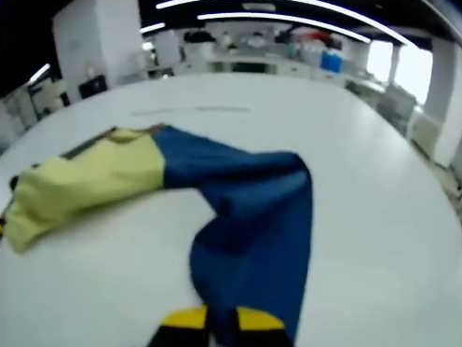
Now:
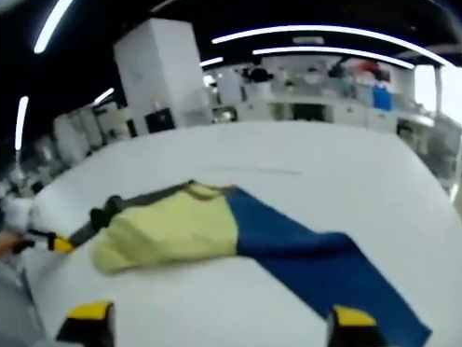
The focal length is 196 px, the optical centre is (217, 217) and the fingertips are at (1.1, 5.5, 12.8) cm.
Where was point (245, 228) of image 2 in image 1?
[172, 157]
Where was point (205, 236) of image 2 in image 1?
[126, 172]
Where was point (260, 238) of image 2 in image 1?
[190, 165]
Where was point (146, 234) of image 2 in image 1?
[55, 182]
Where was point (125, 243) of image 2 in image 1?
[33, 201]
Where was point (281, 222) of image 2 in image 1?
[216, 148]
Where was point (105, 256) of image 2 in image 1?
[14, 224]
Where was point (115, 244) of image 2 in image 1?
[23, 207]
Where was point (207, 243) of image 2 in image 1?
[129, 179]
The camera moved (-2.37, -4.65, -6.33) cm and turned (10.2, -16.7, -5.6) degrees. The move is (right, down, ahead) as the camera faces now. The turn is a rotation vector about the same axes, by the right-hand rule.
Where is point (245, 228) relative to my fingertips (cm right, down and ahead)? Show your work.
Same point in image 1: (172, 157)
Lens distortion: small
With the camera's turn undone = (172, 157) rotated by (-10.2, 16.7, 5.6) degrees = (235, 193)
Parallax in y = 193 − 228 = -35 px
Pixels from centre = 193 − 217 = -24 px
Depth = (focal length × move down − pixels from centre × move ahead) ÷ parallax = (196 × (-4.65) − (-24) × (-6.33)) ÷ (-35) = (-911.4 − 151.92) ÷ (-35) = -1063.32 ÷ (-35) = 30.4 cm
Right of the camera = (x − centre x) × depth ÷ focal length = (245 − 217) × 30.4 ÷ 196 = 4.3 cm
Down from the camera = (y − centre y) × depth ÷ focal length = (228 − 217) × 30.4 ÷ 196 = 1.7 cm
Offset = (right, down, depth) − fingertips = (4.3, 1.7, 30.4) − (1.1, 5.5, 12.8) = (3.2, -3.8, 17.6) cm
Would the fingertips close on that exact spot? no
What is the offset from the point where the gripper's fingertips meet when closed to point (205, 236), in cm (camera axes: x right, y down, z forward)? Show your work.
Same point in image 1: (126, 172)
Lens distortion: too large to triangulate
Estimated depth ≈ 28.4 cm
Right of the camera = (x − centre x) × depth ÷ focal length = (205 − 217) × 28.4 ÷ 196 = -1.7 cm
Down from the camera = (y − centre y) × depth ÷ focal length = (236 − 217) × 28.4 ÷ 196 = 2.8 cm
Offset = (right, down, depth) − fingertips = (-1.7, 2.8, 28.4) − (1.1, 5.5, 12.8) = (-2.8, -2.7, 15.6) cm
Would the fingertips close on that exact spot? no
